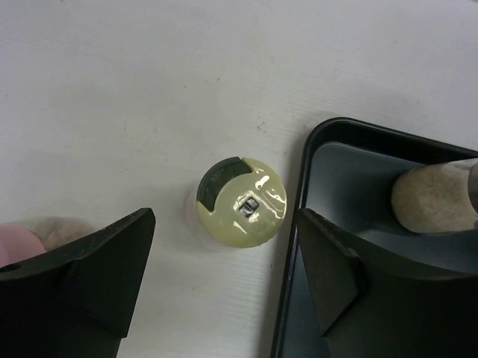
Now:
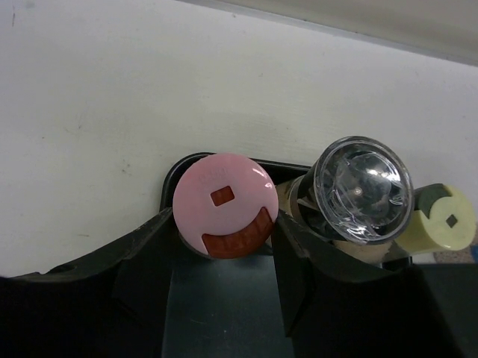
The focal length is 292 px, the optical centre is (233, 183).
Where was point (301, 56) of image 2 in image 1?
[438, 22]
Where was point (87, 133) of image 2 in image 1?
[225, 86]
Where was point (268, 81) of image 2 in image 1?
[402, 49]
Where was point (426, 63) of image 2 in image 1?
out of view
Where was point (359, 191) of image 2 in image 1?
out of view
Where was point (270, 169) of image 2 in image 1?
[407, 141]
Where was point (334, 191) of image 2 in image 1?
out of view
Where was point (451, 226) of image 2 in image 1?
out of view
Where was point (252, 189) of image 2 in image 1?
out of view
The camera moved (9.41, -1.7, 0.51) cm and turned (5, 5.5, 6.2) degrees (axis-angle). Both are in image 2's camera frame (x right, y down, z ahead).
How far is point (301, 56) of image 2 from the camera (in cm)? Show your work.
Same point in image 1: (438, 22)
Lens distortion: small
Without the rotation = (438, 22) rotated by (-5, -5.5, -6.2) degrees = (376, 44)
Disparity in x = 376 - 301 = 75 px
Pixels from centre = 376 - 233 = 143 px
Depth = (focal length * move right - pixels from centre * move ahead) / disparity = (292 * 9.41 - 143 * 0.51) / 75 = (2747.72 - 72.93) / 75 = 2674.79 / 75 = 35.7 cm
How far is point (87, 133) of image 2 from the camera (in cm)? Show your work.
Same point in image 1: (225, 86)
Lens distortion: small
Without the rotation = (225, 86) rotated by (-5, -5.5, -6.2) degrees = (188, 116)
Disparity in x = 188 - 87 = 101 px
Pixels from centre = 188 - 233 = -45 px
Depth = (focal length * move right - pixels from centre * move ahead) / disparity = (292 * 9.41 - (-45) * 0.51) / 101 = (2747.72 - (-22.95)) / 101 = 2770.67 / 101 = 27.4 cm
